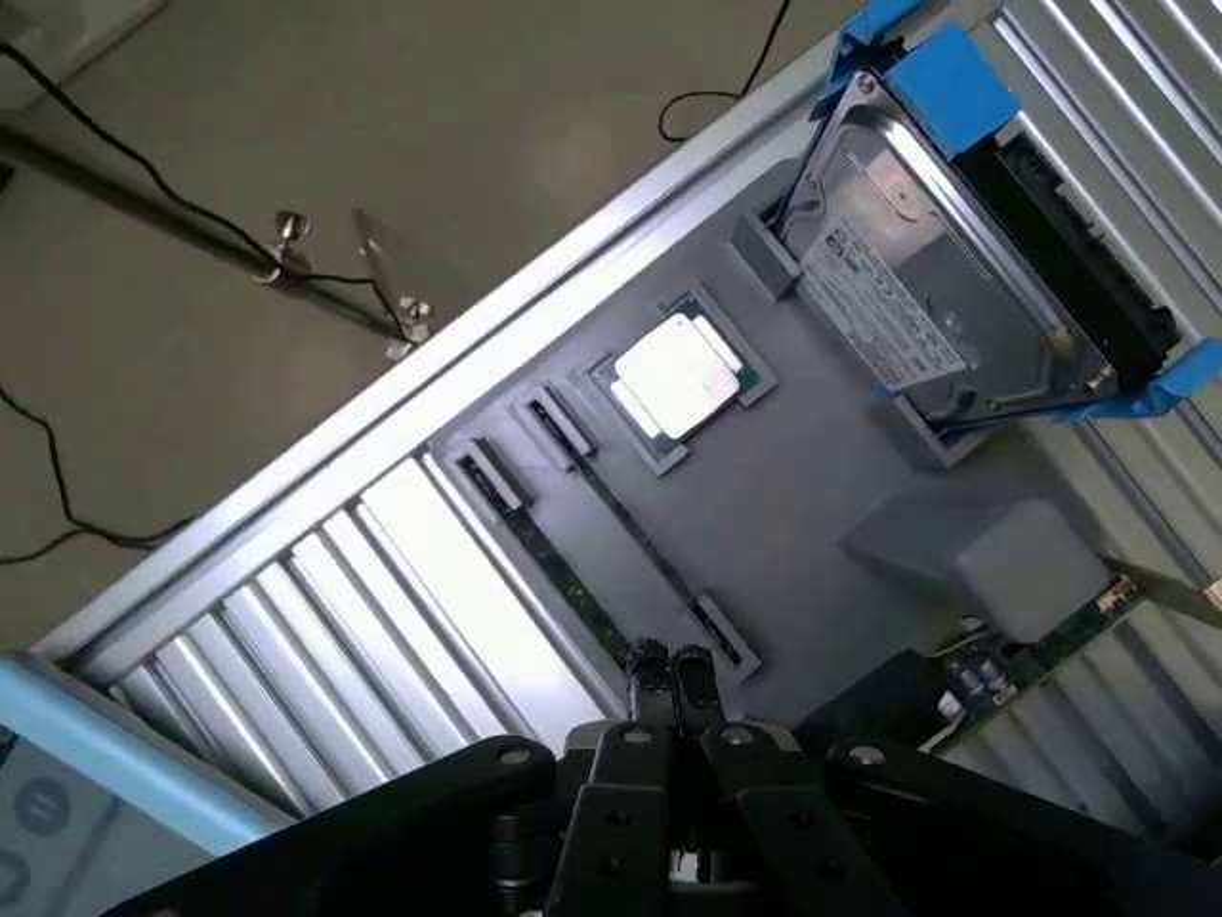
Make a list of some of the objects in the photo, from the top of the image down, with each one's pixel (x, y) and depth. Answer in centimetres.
- silver hard drive: [896, 253]; 21.5 cm
- gray plastic block: [1020, 568]; 18.2 cm
- green circuit board: [1026, 667]; 24.6 cm

